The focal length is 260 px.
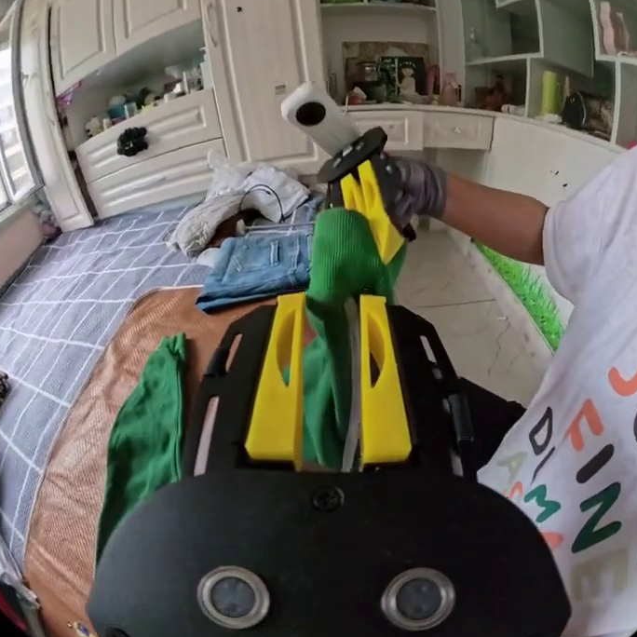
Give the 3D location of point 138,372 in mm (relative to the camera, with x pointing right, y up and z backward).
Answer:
(-716, -227, -900)

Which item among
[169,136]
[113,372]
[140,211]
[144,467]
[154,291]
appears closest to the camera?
[144,467]

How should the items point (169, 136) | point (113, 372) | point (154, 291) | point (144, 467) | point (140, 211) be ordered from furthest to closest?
1. point (140, 211)
2. point (169, 136)
3. point (154, 291)
4. point (113, 372)
5. point (144, 467)

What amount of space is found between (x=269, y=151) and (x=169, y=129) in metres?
0.92

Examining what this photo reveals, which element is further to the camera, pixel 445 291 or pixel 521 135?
pixel 445 291

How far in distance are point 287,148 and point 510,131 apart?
1852mm

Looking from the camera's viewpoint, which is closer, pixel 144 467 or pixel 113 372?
pixel 144 467

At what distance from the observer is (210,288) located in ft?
3.79

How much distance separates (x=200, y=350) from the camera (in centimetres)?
95.9

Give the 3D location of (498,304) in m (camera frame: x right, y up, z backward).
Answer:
(1.681, 0.108, -2.101)

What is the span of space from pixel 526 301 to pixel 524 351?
0.41 metres

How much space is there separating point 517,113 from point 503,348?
6.525 ft

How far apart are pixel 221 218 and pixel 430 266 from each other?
2068 mm

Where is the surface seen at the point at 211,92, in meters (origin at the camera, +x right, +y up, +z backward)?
(-0.851, 1.706, -1.451)

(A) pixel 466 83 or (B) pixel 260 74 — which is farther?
(A) pixel 466 83

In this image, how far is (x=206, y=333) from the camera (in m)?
1.02

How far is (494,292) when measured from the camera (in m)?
2.17

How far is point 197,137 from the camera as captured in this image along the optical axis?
169.9 cm

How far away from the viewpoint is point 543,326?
1560 mm

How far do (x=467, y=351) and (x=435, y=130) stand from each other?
6.017ft

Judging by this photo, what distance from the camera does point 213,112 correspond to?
1564 millimetres

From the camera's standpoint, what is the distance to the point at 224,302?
1102mm

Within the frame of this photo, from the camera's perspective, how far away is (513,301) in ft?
6.23
